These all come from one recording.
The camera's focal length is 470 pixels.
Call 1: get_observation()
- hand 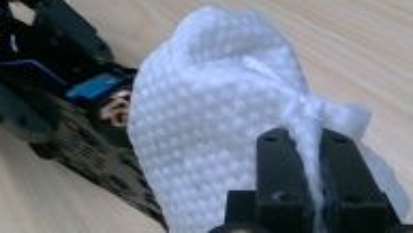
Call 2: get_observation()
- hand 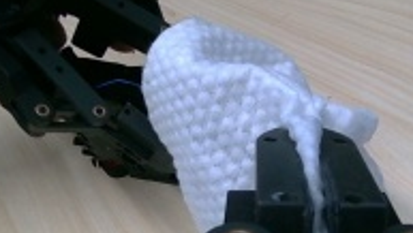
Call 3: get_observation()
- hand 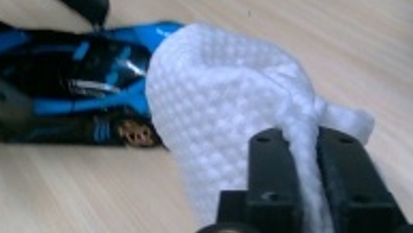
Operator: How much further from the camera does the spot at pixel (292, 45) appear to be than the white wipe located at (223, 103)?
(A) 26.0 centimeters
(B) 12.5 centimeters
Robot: (B)
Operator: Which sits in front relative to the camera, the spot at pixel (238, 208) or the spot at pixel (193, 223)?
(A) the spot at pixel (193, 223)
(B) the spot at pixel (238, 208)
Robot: (B)
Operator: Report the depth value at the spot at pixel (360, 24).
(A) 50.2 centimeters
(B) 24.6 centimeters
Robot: (B)
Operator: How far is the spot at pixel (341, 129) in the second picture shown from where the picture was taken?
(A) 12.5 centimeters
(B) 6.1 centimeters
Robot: (A)
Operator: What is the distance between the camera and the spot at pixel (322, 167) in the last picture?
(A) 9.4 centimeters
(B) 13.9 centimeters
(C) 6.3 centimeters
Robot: (A)
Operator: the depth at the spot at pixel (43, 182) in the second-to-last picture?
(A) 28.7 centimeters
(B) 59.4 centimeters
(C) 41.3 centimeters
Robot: (A)
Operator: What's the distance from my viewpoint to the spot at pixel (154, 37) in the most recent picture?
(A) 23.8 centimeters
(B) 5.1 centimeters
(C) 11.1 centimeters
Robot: (A)
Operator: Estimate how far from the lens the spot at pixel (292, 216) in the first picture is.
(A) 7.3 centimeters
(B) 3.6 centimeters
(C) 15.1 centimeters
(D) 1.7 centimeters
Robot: (A)
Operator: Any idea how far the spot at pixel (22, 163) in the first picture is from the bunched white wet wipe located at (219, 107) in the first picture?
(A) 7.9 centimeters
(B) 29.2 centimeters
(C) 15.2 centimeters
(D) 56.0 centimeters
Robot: (C)
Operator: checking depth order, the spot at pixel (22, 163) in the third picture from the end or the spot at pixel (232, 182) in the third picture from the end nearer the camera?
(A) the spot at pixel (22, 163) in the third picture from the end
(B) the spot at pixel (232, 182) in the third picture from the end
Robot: (B)
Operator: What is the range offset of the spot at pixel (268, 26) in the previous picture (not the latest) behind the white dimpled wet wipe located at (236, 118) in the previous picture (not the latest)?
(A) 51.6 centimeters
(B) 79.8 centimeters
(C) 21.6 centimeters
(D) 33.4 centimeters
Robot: (C)
